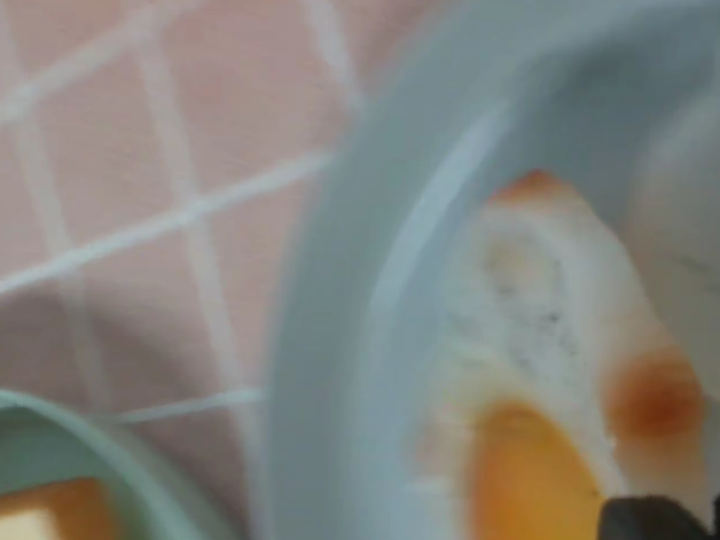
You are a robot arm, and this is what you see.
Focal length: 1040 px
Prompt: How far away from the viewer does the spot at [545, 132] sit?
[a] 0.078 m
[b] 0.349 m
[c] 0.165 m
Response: [c] 0.165 m

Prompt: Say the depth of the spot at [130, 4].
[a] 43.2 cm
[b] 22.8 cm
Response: [b] 22.8 cm

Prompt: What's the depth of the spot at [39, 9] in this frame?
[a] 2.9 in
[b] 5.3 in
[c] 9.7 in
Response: [c] 9.7 in

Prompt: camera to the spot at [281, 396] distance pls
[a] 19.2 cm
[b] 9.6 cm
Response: [a] 19.2 cm

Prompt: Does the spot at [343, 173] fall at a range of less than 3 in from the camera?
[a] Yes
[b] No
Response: [b] No

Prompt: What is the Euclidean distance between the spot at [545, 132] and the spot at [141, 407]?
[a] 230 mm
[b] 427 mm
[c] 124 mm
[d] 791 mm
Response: [c] 124 mm

